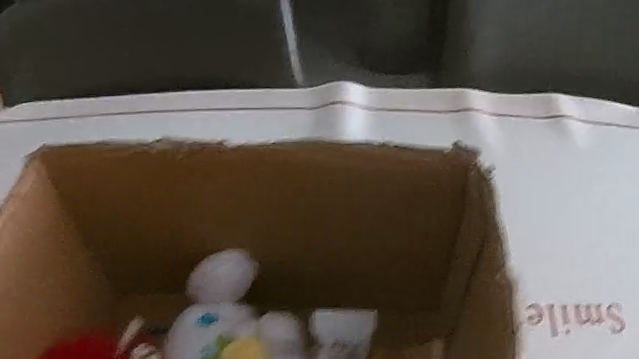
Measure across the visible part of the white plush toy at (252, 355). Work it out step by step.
Actual size: about 8.0 cm
Edges: (165, 352), (306, 357)
Apparent size = sqrt((306 - 165)^2 + (357 - 352)^2) = 141 px
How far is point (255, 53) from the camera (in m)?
0.513
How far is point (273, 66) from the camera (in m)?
0.517
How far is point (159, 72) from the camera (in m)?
0.545
